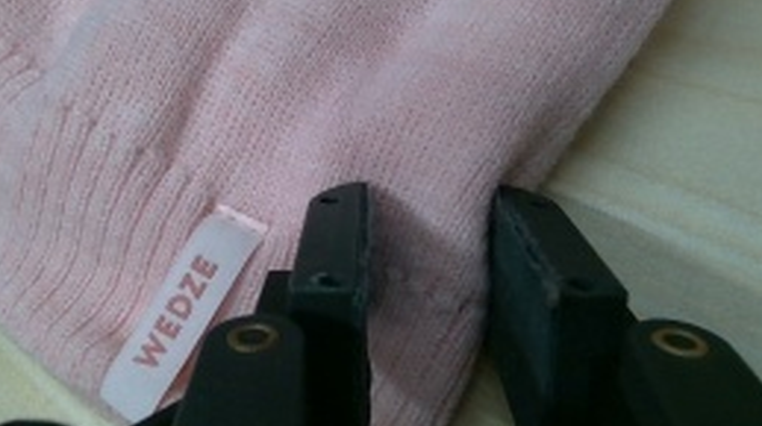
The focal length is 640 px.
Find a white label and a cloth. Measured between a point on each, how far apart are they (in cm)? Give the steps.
White label: pixel (228, 236), depth: about 9.5 cm
Cloth: pixel (275, 19), depth: about 11.2 cm
Difference in the image plane: about 3.7 cm
Depth difference = 11.2 - 9.5 = 1.7 cm
Total distance = sqrt(difference in the image plane^2 + depth difference^2) = sqrt(3.7^2 + 1.7^2) = 4.1 cm
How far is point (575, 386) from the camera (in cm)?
7.0
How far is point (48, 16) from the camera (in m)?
0.13
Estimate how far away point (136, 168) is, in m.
0.11
